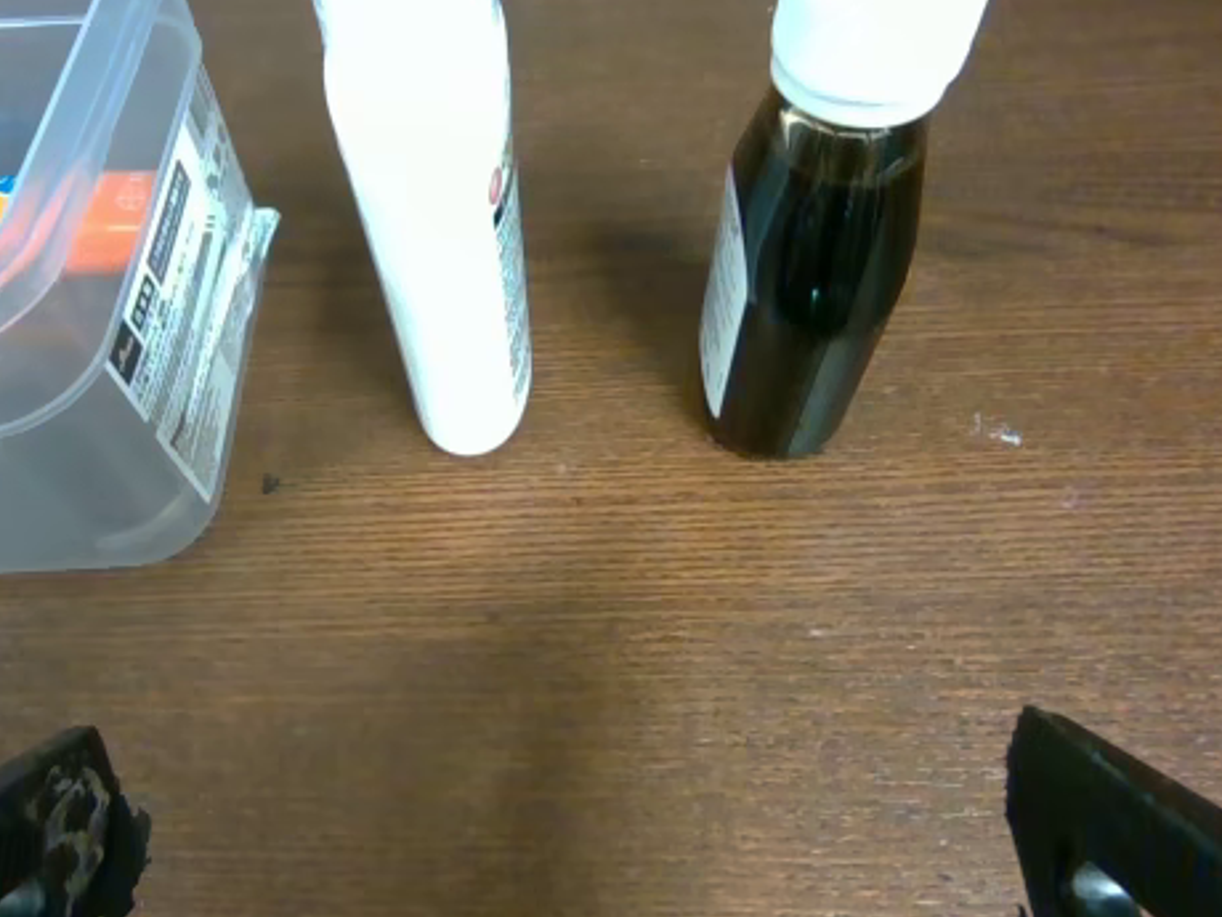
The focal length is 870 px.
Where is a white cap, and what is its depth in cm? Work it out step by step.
Pixel: (872, 38)
Edges: (774, 55), (965, 55)
Apparent size = 965 - 774 = 191 px
Actual size ~ 2.8 cm
Depth = focal length * actual size / apparent size = 870 * 2.8 / 191 = 12.8 cm
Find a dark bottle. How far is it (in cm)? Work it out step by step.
Pixel: (827, 171)
Edges: (729, 180), (916, 233)
Apparent size = sqrt((916 - 729)**2 + (233 - 180)**2) = 194 px
Actual size ~ 3.5 cm
Depth = focal length * actual size / apparent size = 870 * 3.5 / 194 = 15.7 cm
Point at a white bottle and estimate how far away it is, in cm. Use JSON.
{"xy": [418, 49], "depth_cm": 12.8}
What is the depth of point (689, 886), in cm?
16.5
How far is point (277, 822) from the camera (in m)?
0.176
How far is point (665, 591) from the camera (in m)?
0.196
